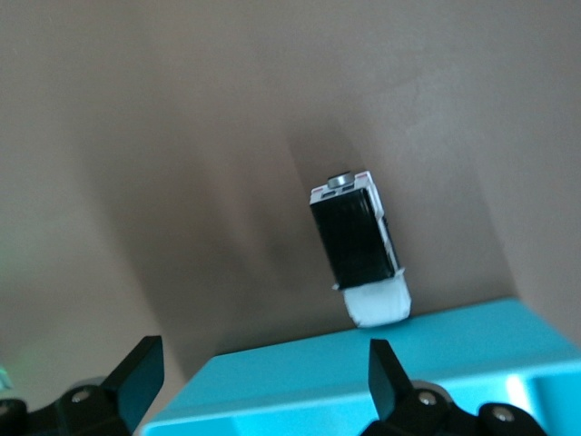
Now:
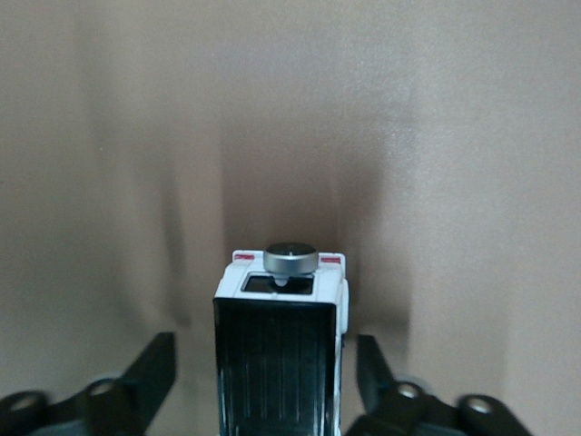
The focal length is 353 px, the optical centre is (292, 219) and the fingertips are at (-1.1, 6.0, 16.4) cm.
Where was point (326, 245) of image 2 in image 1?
[358, 171]
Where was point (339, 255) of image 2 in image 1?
[366, 172]
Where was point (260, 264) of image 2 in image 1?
[326, 188]
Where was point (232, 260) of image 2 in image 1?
[312, 193]
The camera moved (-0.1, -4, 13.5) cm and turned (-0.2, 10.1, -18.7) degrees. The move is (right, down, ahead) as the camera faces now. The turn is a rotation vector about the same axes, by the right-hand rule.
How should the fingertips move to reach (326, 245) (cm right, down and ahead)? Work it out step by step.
In image 1: (358, 171)
Lens distortion: small
With the camera's turn undone = (358, 171) rotated by (0.2, -10.1, 18.7) degrees = (308, 184)
Shift in y = 184 - 245 = -61 px
Pixels from centre = 184 - 219 = -35 px
Depth = (focal length * move down - pixels from centre * move ahead) / shift = (353 * (-4) - (-35) * 13.5) / (-61) = (-1412 - (-472.5)) / (-61) = -939.5 / (-61) = 15.4 cm
Right of the camera = (x - centre x) * depth / focal length = (326 - 292) * 15.4 / 353 = 1.5 cm
Down from the camera = (y - centre y) * depth / focal length = (245 - 219) * 15.4 / 353 = 1.1 cm
From the fingertips = (right, down, depth) - fingertips = (1.5, 1.1, 15.4) - (-1.1, 6.0, 16.4) = (2.6, -4.9, -1.0) cm
Between the fingers? no
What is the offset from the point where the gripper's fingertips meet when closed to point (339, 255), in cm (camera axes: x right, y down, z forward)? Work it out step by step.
In image 1: (366, 172)
Lens distortion: small
With the camera's turn undone = (366, 172) rotated by (0.2, -10.1, 18.7) degrees = (315, 188)
Shift in y = 188 - 255 = -67 px
Pixels from centre = 188 - 219 = -31 px
Depth = (focal length * move down - pixels from centre * move ahead) / shift = (353 * (-4) - (-31) * 13.5) / (-67) = (-1412 - (-418.5)) / (-67) = -993.5 / (-67) = 14.8 cm
Right of the camera = (x - centre x) * depth / focal length = (339 - 292) * 14.8 / 353 = 2.0 cm
Down from the camera = (y - centre y) * depth / focal length = (255 - 219) * 14.8 / 353 = 1.5 cm
From the fingertips = (right, down, depth) - fingertips = (2.0, 1.5, 14.8) - (-1.1, 6.0, 16.4) = (3.1, -4.5, -1.6) cm
Between the fingers? no
